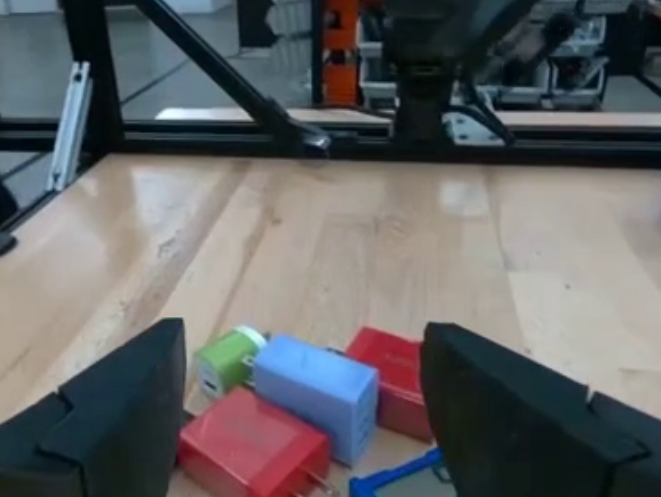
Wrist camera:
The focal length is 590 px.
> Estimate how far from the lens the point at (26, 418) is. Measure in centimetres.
6.2
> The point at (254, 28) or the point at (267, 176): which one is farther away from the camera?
point at (254, 28)
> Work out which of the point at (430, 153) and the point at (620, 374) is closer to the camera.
point at (620, 374)
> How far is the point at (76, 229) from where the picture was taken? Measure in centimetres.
50.0
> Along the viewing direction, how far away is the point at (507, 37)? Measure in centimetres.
34.8
